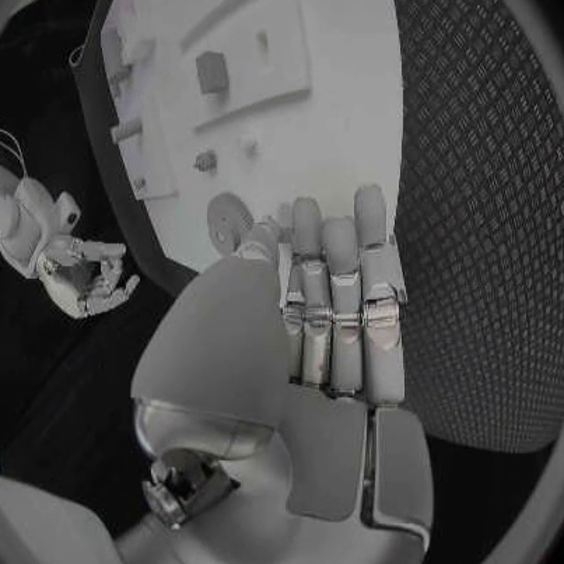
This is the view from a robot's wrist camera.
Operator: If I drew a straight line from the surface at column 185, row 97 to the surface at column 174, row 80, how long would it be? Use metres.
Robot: 0.025 m
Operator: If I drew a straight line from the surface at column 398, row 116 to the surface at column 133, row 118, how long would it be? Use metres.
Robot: 0.285 m
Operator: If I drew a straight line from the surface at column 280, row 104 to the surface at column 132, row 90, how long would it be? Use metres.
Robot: 0.233 m
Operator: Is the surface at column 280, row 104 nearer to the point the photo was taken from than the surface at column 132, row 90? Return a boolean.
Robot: true
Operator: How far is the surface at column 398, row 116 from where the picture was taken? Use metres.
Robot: 0.081 m
